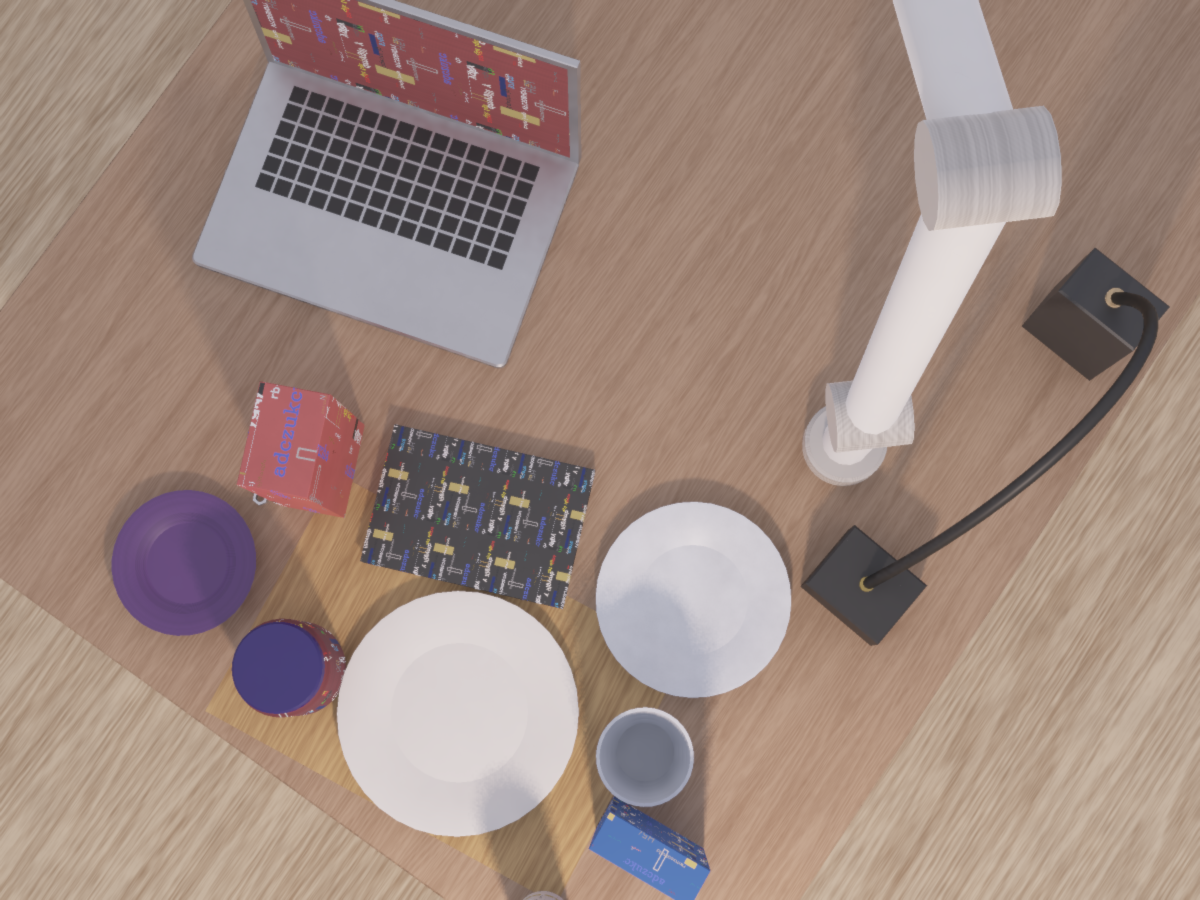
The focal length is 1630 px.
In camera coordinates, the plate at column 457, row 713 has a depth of 5 ft.
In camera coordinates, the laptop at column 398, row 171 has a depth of 5 ft.
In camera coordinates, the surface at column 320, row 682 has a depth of 5 ft.
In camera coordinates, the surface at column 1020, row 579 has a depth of 7 ft.
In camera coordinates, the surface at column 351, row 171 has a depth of 5 ft.
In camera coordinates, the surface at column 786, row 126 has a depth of 5 ft.
